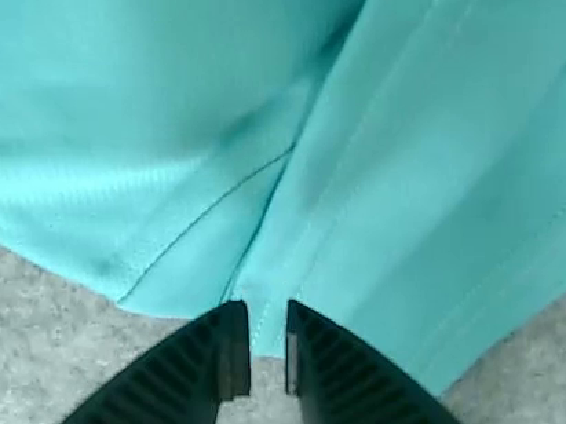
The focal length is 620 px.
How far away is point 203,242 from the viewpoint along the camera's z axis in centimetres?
14.6

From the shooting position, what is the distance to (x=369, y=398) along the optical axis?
97mm

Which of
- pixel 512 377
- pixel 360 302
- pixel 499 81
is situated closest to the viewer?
pixel 499 81

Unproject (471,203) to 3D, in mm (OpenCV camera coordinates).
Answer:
(49, -2, 160)

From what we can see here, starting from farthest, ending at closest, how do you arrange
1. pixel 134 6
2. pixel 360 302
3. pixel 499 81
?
pixel 360 302
pixel 499 81
pixel 134 6

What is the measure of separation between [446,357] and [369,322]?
3.3cm

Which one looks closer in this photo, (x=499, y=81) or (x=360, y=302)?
(x=499, y=81)

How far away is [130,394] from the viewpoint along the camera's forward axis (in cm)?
9.8

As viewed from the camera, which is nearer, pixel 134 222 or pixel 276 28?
pixel 276 28

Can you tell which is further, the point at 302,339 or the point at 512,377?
the point at 512,377

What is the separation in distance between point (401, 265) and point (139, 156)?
7.7 cm

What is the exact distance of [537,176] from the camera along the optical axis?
158 millimetres

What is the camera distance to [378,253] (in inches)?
6.28

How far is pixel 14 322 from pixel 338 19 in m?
0.12

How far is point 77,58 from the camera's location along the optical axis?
0.12m

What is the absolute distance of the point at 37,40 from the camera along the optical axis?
116 mm

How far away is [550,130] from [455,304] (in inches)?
2.28

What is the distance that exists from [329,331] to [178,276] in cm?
4.8

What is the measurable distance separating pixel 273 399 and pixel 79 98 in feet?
0.40

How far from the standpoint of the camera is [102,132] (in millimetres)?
124

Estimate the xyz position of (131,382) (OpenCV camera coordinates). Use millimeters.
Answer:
(-24, 27, 100)

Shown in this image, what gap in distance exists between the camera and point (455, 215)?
16.2 cm

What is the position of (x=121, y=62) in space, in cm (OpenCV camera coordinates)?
(-3.0, -2.8, 11.8)
